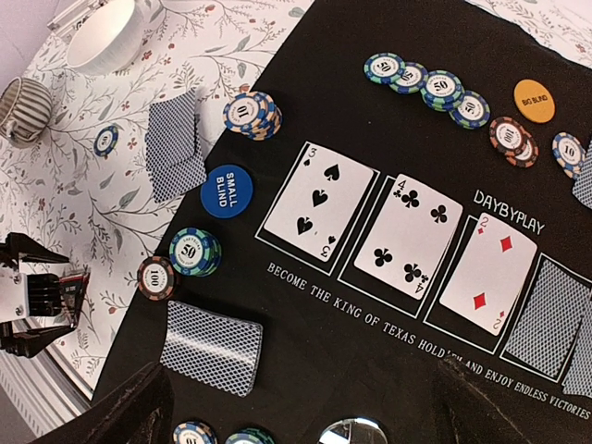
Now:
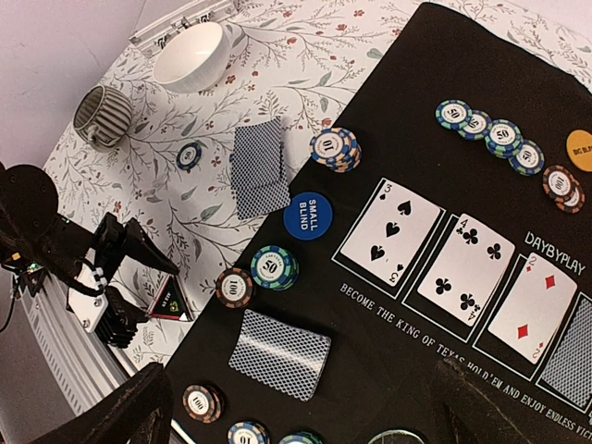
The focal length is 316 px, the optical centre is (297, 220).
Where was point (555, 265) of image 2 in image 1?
[510, 224]
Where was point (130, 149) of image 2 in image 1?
[51, 141]
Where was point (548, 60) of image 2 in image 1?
[489, 10]
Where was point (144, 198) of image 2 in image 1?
[66, 191]
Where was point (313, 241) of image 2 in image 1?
[233, 219]
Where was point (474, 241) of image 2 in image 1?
[415, 204]
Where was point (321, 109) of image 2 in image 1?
[238, 75]
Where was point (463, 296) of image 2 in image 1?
[407, 266]
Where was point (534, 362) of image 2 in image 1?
[495, 333]
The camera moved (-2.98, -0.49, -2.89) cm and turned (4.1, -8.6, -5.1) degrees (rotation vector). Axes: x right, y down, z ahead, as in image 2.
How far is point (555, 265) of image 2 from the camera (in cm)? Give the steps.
Match in image 1: (510, 224)
Lens distortion: too large to triangulate
Depth: about 22.2 cm
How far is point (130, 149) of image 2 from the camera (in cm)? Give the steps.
Match in image 1: (51, 141)
Lens distortion: too large to triangulate
Depth: about 44.4 cm
